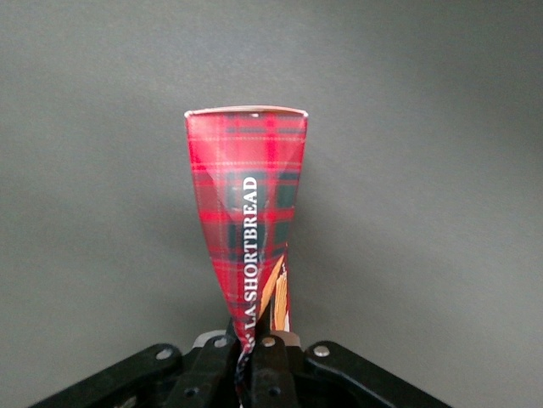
Which has more distance from the camera: the tartan box at pixel (247,195) or pixel (180,93)?
pixel (180,93)
Distance of pixel (113,376) from the lens, in centimeters? Roughly is fine. Number only.
10
is pixel (11,236) closer than 17 centimeters to the camera
No
What's farther from the viewpoint: pixel (163,344) or pixel (445,201)?
pixel (445,201)
